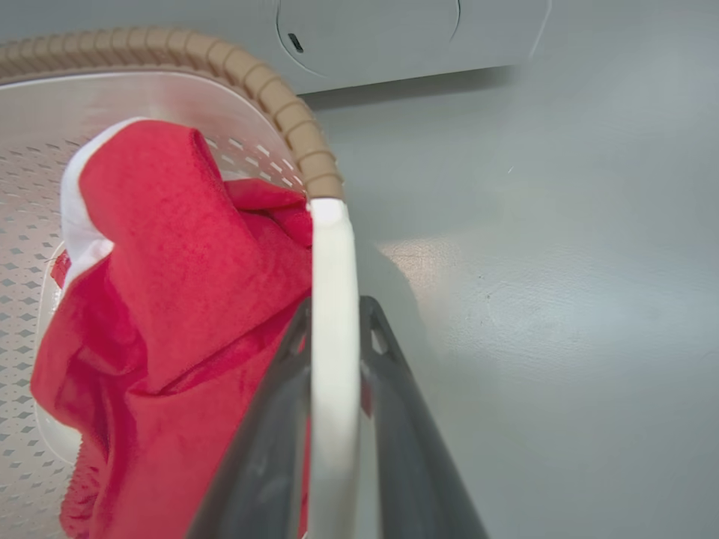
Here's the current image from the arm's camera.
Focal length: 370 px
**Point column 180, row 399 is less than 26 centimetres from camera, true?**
Yes.

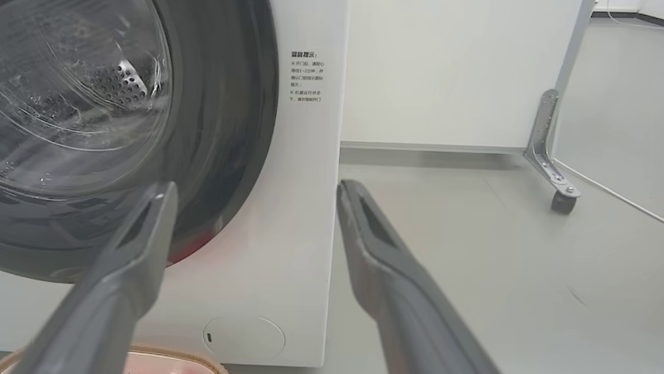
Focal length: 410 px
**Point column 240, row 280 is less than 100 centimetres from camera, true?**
Yes.

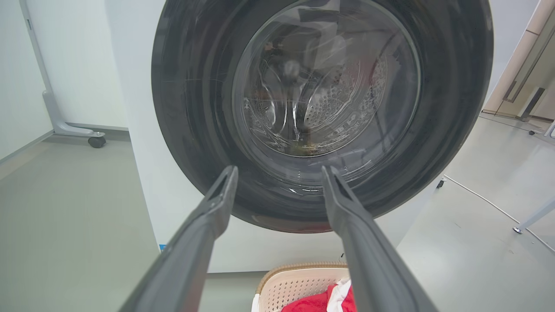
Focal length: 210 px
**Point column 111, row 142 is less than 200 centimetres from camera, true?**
Yes.

